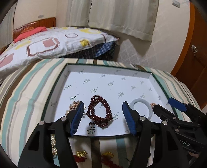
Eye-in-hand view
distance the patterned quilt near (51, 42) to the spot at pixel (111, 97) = 23.1 inches
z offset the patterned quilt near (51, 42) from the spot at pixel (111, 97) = 9.4 inches
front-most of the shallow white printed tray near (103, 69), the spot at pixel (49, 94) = The spot at pixel (49, 94)
